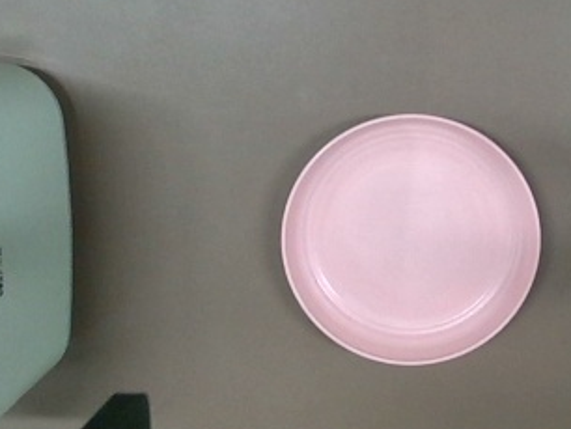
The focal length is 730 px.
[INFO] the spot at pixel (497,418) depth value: 59.8 cm
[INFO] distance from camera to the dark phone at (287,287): not in the image
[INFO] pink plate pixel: (411,239)
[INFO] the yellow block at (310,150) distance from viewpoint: not visible
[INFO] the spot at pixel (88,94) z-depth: 58.9 cm
